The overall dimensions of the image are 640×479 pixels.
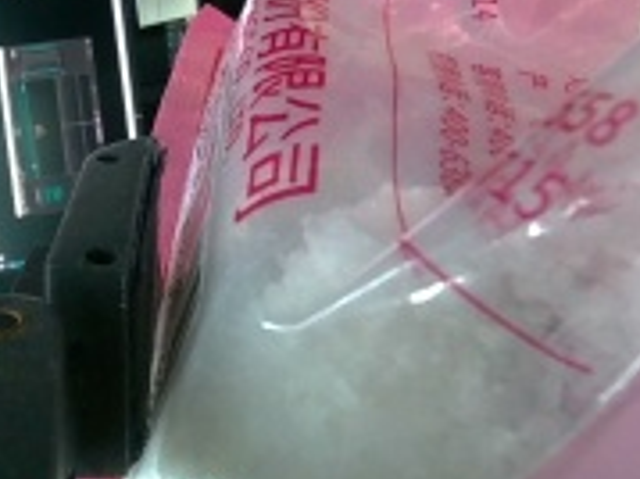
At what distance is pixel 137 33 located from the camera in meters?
1.652

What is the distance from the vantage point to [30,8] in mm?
1662

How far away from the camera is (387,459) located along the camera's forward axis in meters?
0.067

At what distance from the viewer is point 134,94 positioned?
1668 millimetres

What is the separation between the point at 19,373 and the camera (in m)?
0.066

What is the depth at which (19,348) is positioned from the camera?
0.227ft

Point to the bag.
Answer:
[527,244]

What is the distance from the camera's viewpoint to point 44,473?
5.5 cm
